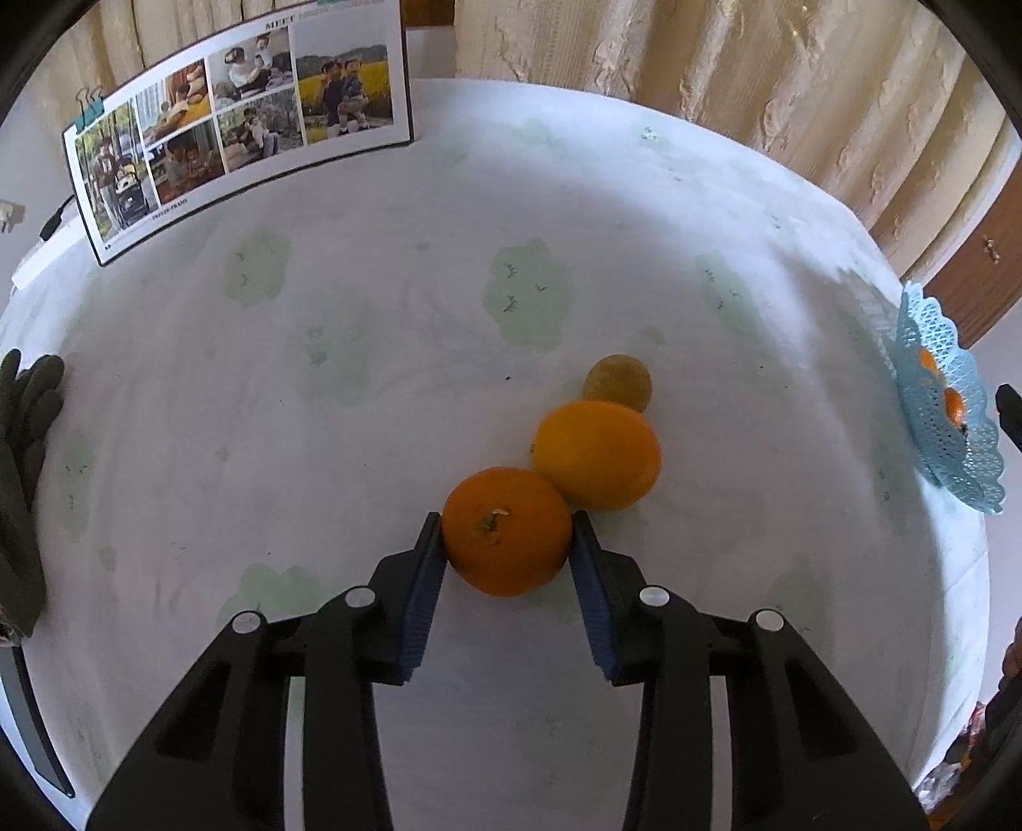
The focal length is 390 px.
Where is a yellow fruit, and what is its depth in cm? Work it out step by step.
Position in the image: (598, 451)
Edge pixels: (596, 401), (596, 509)
Apparent size = 509 − 401 = 108 px
Actual size ≈ 3.5 cm
Depth = focal length × actual size / apparent size = 390 × 3.5 / 108 = 12.6 cm
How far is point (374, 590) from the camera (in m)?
0.080
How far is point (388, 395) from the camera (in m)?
0.151
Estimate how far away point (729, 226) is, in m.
0.236
